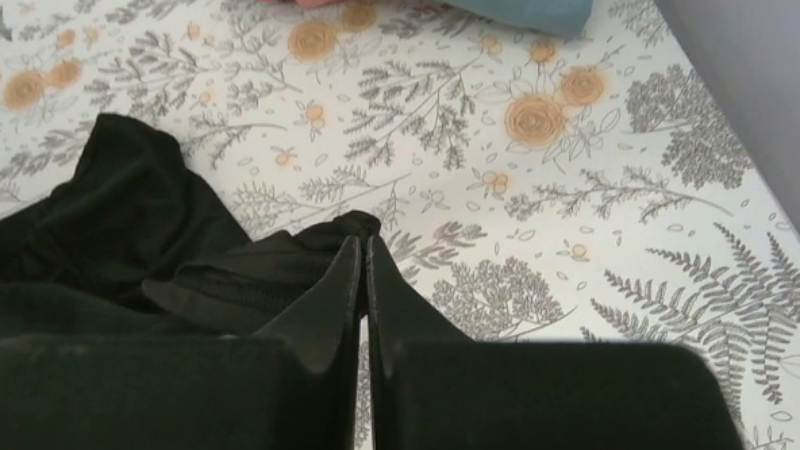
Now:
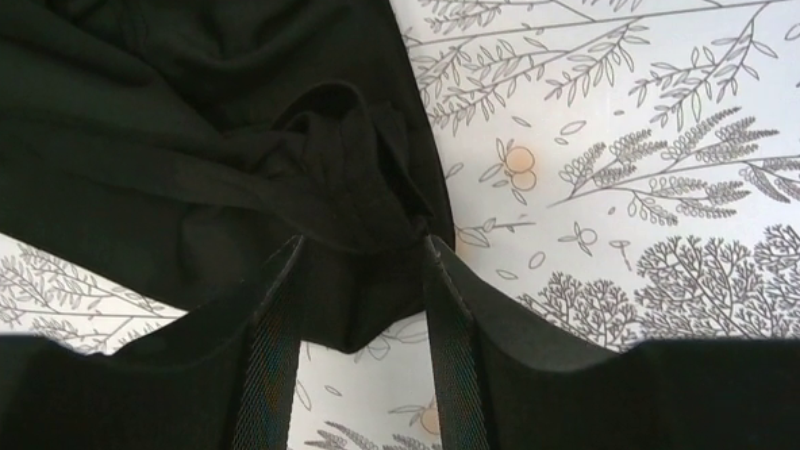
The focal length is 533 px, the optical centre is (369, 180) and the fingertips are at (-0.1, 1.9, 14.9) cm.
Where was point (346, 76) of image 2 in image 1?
[216, 252]
